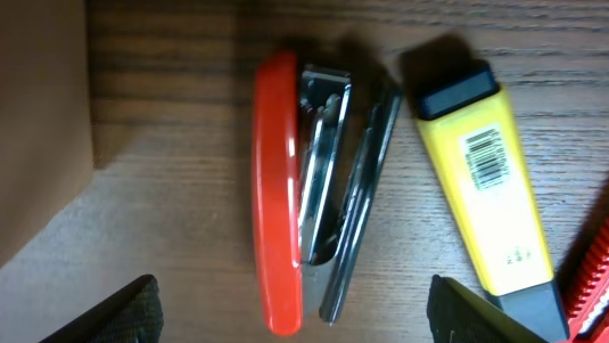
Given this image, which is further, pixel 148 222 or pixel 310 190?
pixel 148 222

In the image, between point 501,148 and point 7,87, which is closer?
point 7,87

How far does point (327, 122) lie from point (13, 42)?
77 mm

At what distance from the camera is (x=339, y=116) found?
0.342 feet

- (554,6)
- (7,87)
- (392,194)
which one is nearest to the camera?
(7,87)

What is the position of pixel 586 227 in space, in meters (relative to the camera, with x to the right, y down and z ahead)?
(0.105, 0.021, 0.139)

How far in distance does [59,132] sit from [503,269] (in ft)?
0.49

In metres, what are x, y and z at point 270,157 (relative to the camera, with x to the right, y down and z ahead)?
(-0.010, -0.004, 0.103)

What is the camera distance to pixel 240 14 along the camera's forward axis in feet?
0.35

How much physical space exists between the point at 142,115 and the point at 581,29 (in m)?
0.14

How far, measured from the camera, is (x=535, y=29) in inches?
4.17

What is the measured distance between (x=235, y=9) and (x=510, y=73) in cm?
8.5

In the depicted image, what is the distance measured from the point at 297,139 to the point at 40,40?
0.227 feet

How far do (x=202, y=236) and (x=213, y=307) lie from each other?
0.136ft

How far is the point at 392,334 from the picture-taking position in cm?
17.4

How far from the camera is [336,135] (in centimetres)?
10.7

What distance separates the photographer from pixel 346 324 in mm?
172

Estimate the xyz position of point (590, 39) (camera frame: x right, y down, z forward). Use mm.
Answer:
(83, -38, 106)

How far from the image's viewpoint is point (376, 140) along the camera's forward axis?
11.1cm

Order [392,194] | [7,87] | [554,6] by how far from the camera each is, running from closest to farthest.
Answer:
[7,87] → [554,6] → [392,194]

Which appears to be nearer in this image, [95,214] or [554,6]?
[554,6]

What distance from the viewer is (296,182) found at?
4.24 inches

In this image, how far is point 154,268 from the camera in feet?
0.53
